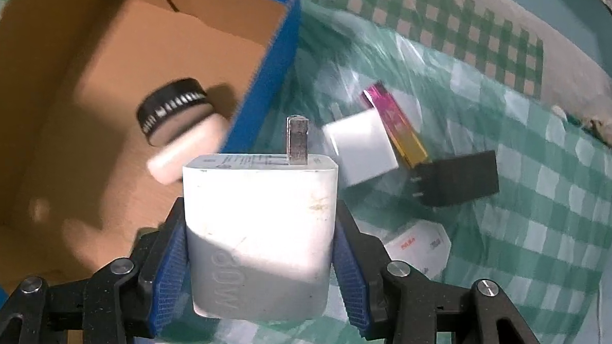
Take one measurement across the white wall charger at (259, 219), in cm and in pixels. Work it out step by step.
Physical size: about 5.1 cm
Edges: (185, 220), (336, 218)
Apparent size = sqrt((336 - 185)^2 + (220 - 218)^2) = 151 px
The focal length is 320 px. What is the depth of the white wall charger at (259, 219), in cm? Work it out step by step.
Depth = focal length * physical size / apparent size = 320 * 5.1 / 151 = 10.8 cm
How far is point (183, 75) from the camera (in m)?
0.278
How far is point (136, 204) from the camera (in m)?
0.261
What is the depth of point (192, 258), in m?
0.104
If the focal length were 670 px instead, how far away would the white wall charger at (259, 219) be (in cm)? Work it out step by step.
Depth = focal length * physical size / apparent size = 670 * 5.1 / 151 = 22.6 cm
